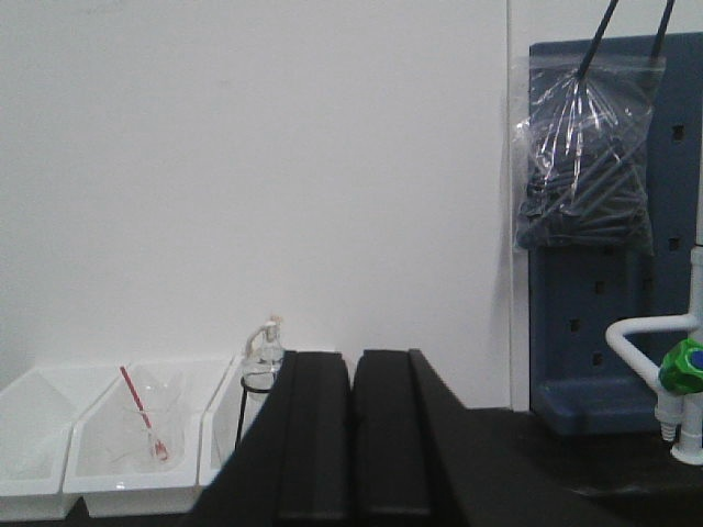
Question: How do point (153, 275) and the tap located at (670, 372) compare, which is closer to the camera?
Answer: The tap located at (670, 372).

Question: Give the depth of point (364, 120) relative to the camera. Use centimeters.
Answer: About 78.1 cm.

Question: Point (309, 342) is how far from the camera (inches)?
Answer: About 33.4 in.

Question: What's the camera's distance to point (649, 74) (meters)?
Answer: About 0.727 m.

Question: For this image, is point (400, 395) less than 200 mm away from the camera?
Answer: Yes.

